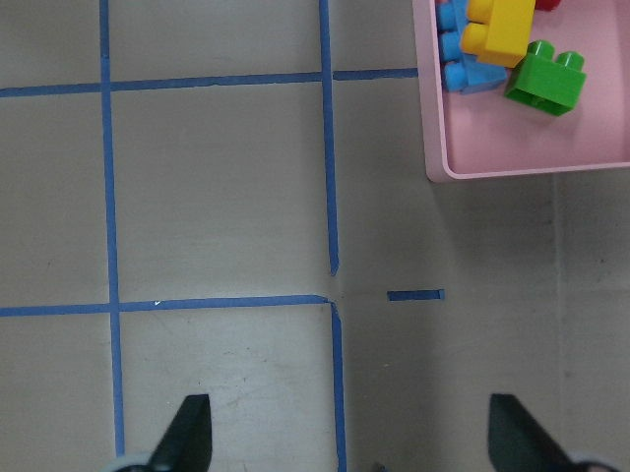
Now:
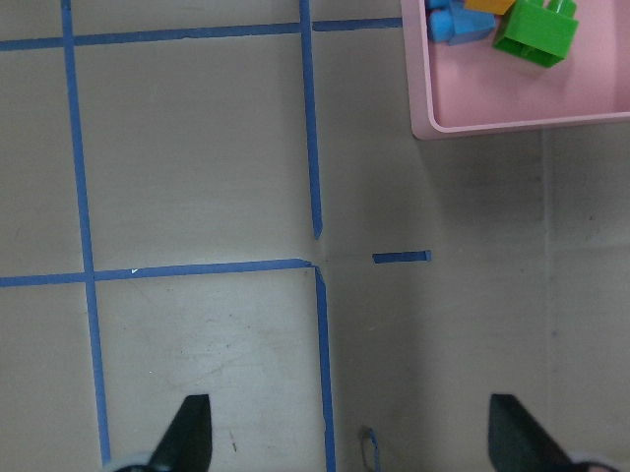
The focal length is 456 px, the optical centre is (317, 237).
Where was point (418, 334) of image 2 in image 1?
[432, 372]
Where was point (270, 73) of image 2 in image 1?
[292, 118]
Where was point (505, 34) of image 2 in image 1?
[516, 86]
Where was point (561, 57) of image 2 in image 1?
[570, 107]
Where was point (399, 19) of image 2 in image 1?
[414, 69]
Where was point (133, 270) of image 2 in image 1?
[156, 302]
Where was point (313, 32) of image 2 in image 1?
[334, 81]
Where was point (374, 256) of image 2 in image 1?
[389, 293]
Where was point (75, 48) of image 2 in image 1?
[111, 93]
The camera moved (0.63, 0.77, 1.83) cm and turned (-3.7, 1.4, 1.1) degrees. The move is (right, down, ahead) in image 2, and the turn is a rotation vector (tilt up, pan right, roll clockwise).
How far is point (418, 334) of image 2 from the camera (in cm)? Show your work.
Same point in image 1: (432, 372)
Lens distortion: small
With the camera's turn undone = (432, 372) rotated by (3.7, -1.4, -1.1) degrees = (421, 338)
Shift in y = 338 − 334 = 4 px, too small to triangulate
Estimated depth ≈ 48.2 cm
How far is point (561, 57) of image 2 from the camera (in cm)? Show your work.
Same point in image 1: (570, 107)
Lens distortion: small
With the camera's turn undone = (570, 107) rotated by (3.7, -1.4, -1.1) degrees = (558, 72)
Shift in y = 72 − 57 = 15 px
Pixels from centre = 72 − 237 = -165 px
Depth = (focal length × move down − pixels from centre × move ahead) / shift = (456 × 0.77 − (-165) × 1.83) / 15 = (351.12 − (-301.95)) / 15 = 653.07 / 15 = 43.5 cm
